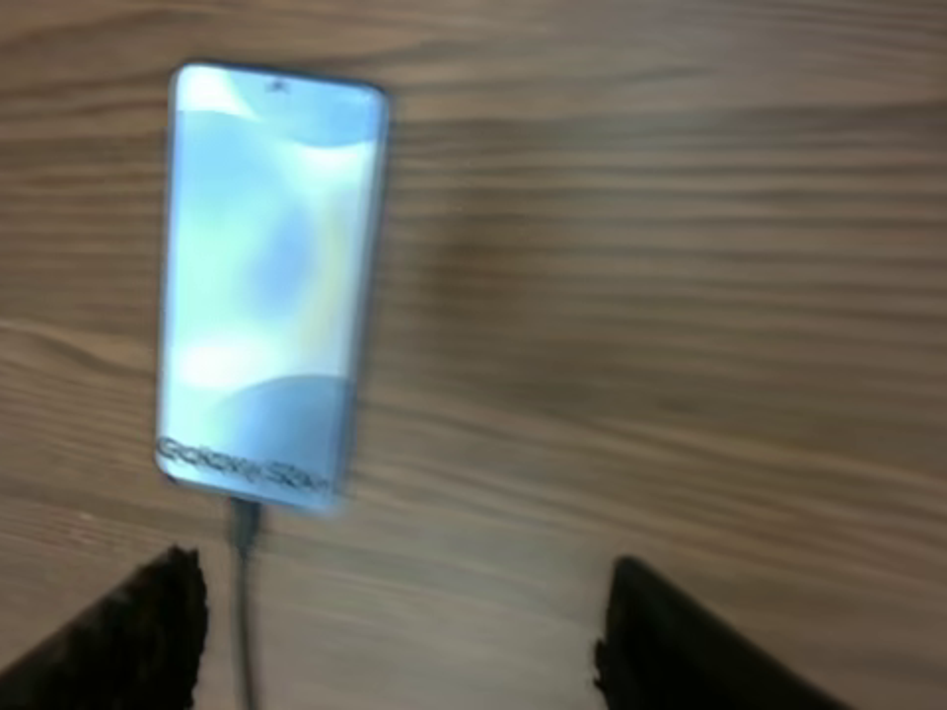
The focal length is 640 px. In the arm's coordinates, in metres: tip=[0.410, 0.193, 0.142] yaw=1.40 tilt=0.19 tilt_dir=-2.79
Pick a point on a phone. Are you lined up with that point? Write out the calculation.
Phone: pixel (277, 131)
Spot straight below the gripper: (455, 345)
Offset right in the image ≈ -0.061 m
Offset up in the image ≈ 0.075 m
Image right, in the arm's axes = (cos(yaw), sin(yaw)) = (cos(1.40), sin(1.40)) = (0.170, 0.985)
Image up, in the arm's axes = (-sin(yaw), cos(yaw)) = (-0.985, 0.170)
Move = offset right * image right + offset up * image up = -0.061 * (0.170, 0.985) + 0.075 * (-0.985, 0.170) = (-0.084, -0.047) m
Goal = tip + move = (0.410, 0.193) + (-0.084, -0.047) = (0.326, 0.146) m
Length of the move = sqrt((-0.084)^2 + (-0.047)^2) = 0.096 m
Lined up (within 0.02 m)? 0.096 >= 0.02, so no
